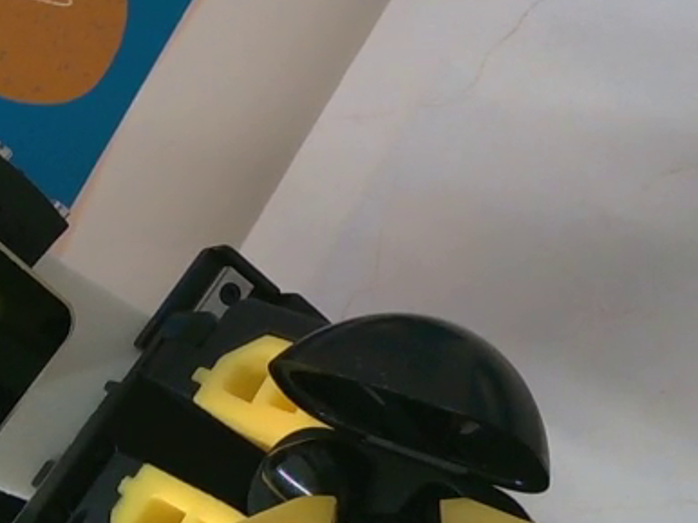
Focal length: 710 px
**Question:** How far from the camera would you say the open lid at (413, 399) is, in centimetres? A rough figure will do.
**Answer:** 10

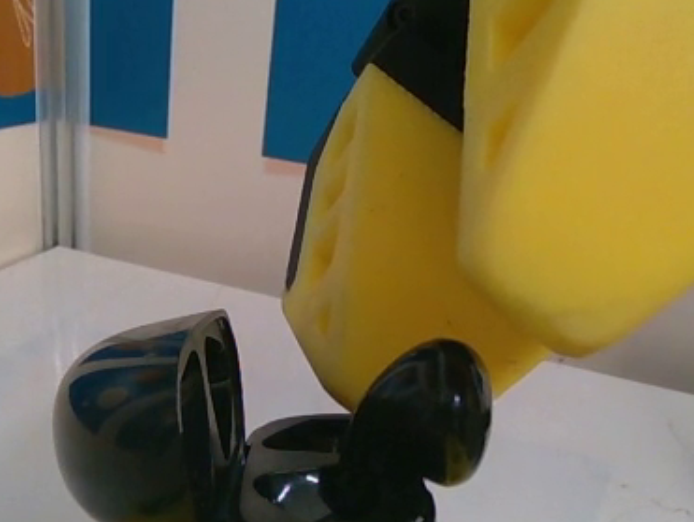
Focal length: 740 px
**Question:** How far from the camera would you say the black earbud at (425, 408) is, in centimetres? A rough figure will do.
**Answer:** 7

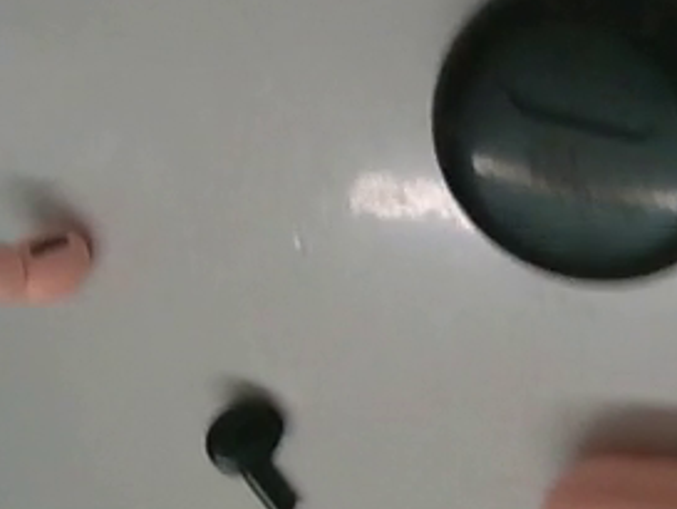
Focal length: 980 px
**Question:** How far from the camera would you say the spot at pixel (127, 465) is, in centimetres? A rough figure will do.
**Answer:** 25

